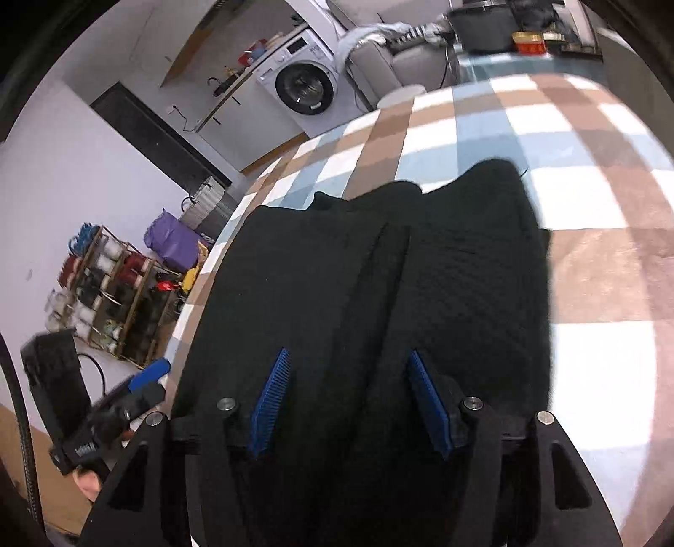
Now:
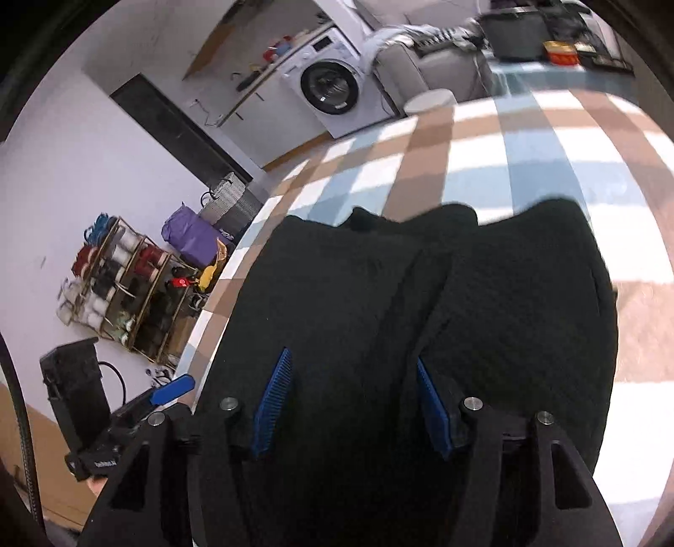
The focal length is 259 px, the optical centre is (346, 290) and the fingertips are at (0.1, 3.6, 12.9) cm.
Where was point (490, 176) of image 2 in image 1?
[440, 155]
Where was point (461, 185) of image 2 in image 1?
[413, 165]
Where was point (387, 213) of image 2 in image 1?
[346, 196]
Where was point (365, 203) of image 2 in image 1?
[328, 189]
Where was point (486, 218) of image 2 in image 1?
[430, 188]
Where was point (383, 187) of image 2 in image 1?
[345, 174]
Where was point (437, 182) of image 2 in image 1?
[392, 165]
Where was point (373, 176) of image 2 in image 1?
[337, 165]
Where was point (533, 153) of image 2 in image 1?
[481, 130]
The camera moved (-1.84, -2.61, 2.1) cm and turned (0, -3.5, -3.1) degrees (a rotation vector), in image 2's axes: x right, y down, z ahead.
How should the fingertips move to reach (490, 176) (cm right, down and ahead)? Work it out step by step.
Same point in image 1: (440, 155)
Lens distortion: too large to triangulate
Estimated depth ≈ 19.7 cm
Right of the camera ≈ 13.4 cm
Down from the camera ≈ -10.6 cm
Offset = (right, down, depth) − fingertips = (13.4, -10.6, 19.7) − (0.1, 3.6, 12.9) = (13.3, -14.2, 6.8) cm
Would closing now pinch that exact spot? no
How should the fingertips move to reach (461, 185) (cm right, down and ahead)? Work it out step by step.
Same point in image 1: (413, 165)
Lens distortion: too large to triangulate
Estimated depth ≈ 21.4 cm
Right of the camera ≈ 11.0 cm
Down from the camera ≈ -10.0 cm
Offset = (right, down, depth) − fingertips = (11.0, -10.0, 21.4) − (0.1, 3.6, 12.9) = (10.9, -13.6, 8.5) cm
Would closing now pinch that exact spot? no
